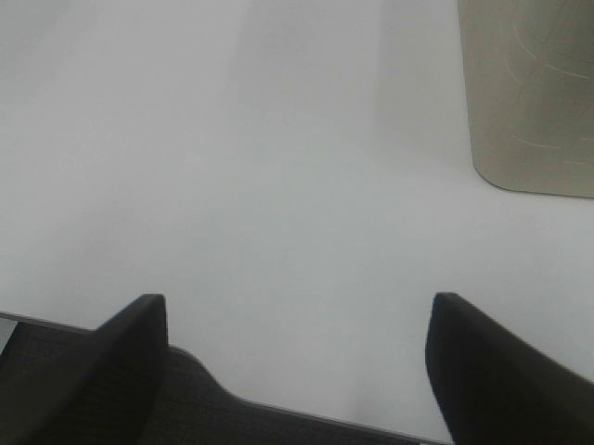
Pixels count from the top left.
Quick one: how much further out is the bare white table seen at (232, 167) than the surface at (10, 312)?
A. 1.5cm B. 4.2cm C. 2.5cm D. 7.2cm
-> D
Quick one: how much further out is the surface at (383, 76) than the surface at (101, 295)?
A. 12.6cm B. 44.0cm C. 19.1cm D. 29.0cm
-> A
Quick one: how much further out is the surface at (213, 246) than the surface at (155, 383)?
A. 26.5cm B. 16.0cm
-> A
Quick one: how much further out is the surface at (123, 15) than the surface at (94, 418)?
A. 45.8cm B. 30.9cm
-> A
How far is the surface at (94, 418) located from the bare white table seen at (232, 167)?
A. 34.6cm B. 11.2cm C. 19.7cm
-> A
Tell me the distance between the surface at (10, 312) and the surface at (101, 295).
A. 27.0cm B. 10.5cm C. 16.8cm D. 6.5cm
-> D
